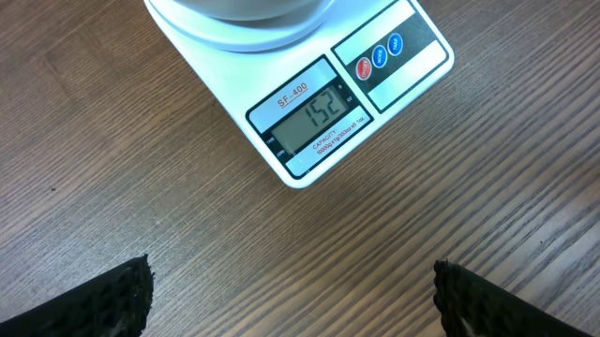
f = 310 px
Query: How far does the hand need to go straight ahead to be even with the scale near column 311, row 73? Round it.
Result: Roughly 14 cm ahead of the tips.
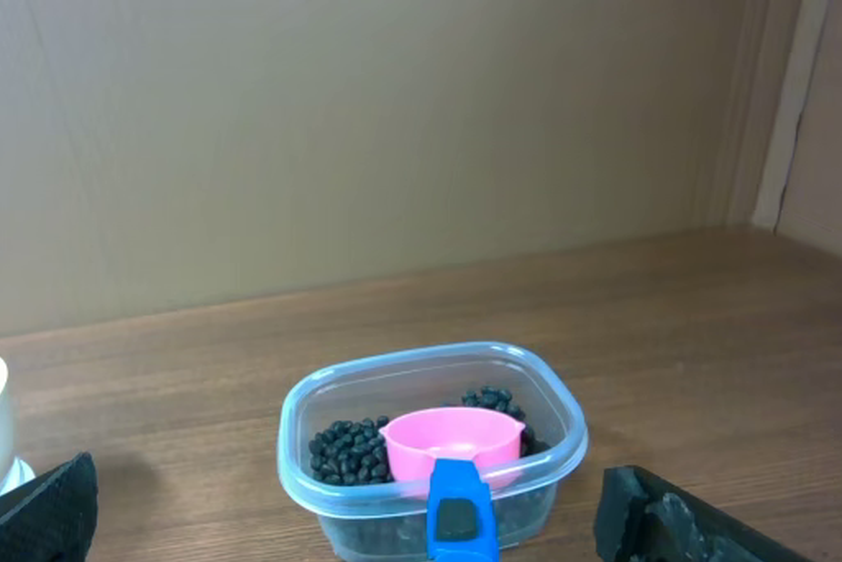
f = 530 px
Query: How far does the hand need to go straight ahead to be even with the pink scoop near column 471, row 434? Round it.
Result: Roughly 18 cm ahead of the tips.
